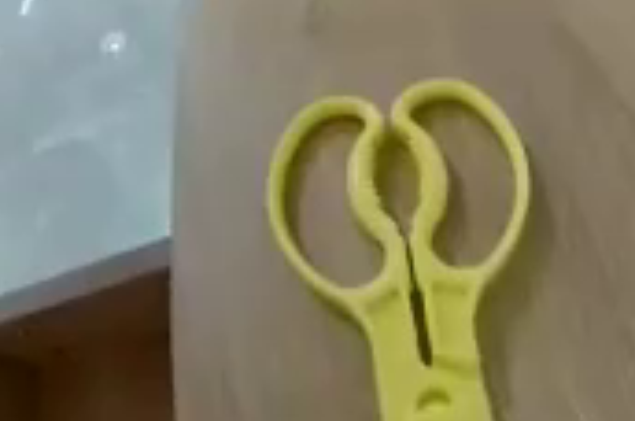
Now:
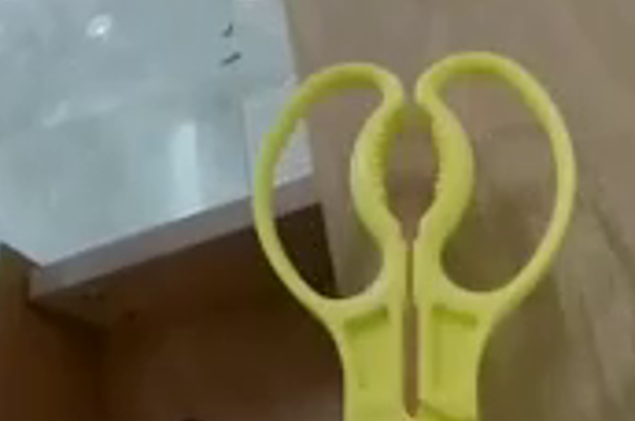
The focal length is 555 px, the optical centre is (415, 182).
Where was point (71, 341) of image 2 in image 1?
[3, 376]
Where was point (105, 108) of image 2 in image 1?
[93, 133]
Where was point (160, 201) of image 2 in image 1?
[142, 226]
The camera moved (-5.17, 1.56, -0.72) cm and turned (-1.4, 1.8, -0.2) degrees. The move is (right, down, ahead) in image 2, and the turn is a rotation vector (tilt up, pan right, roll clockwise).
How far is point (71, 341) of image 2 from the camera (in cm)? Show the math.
Match in image 1: (3, 376)
Lens distortion: too large to triangulate
Depth ≈ 24.3 cm
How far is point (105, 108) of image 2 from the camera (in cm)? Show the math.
Match in image 1: (93, 133)
Lens distortion: too large to triangulate
Depth ≈ 80.4 cm
